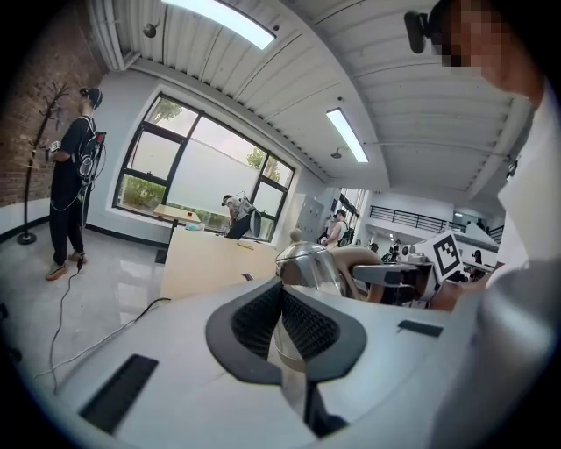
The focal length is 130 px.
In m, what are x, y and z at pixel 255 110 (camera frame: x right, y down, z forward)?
(-0.464, -2.037, 2.005)

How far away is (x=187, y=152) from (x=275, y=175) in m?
2.013

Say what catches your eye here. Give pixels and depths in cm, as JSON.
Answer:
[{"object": "kettle", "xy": [307, 262], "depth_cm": 16.2}]

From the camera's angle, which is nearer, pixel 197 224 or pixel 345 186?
pixel 197 224

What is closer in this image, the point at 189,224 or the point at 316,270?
the point at 316,270

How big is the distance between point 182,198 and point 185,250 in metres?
1.992

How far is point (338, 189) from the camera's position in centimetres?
456.9

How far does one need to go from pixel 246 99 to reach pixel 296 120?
0.941 metres

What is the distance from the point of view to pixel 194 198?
7.339 ft

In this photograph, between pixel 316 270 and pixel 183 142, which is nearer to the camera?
pixel 316 270

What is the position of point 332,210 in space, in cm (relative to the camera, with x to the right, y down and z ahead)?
(187.3, -37.7, 459.0)

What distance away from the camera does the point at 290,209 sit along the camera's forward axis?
323.6 centimetres

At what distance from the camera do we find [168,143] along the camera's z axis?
1.661 m

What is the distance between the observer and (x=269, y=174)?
3089mm

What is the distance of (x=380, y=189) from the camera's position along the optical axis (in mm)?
2801

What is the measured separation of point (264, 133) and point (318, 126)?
1088 millimetres

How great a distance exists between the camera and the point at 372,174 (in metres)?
2.776

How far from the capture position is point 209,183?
2.355 m
